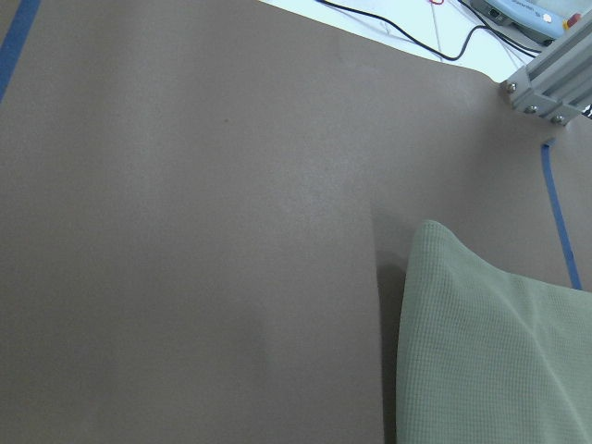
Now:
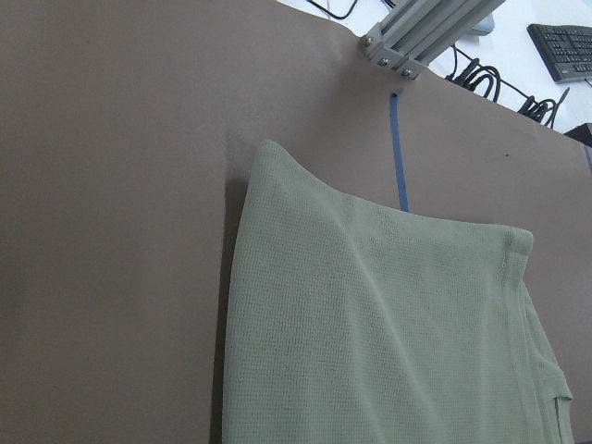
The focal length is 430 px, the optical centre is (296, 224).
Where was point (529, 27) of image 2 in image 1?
out of view
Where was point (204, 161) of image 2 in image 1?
[352, 247]
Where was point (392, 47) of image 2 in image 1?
[544, 93]
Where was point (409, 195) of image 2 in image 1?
[578, 266]
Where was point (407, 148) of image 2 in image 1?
[570, 209]
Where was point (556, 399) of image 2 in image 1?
out of view
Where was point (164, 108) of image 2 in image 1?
[304, 188]
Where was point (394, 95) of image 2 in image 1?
[545, 146]
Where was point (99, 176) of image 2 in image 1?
[243, 276]
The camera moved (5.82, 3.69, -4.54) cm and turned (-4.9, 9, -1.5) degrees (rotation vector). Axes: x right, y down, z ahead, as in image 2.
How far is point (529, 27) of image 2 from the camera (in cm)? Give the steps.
Match in image 1: out of view, so can't triangulate
Depth ≈ 96.1 cm
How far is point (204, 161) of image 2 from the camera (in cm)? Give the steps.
Match in image 1: (352, 247)
Lens distortion: small
With the camera's turn undone = (352, 247) rotated by (4.9, -9, 1.5) degrees = (284, 211)
Shift in x = 284 - 204 = 80 px
Pixels from centre = 284 - 296 = -12 px
Depth = (focal length × move right - pixels from centre × move ahead) / shift = (430 × 5.82 - (-12) × (-4.54)) / 80 = (2502.6 - 54.48) / 80 = 2448.12 / 80 = 30.6 cm
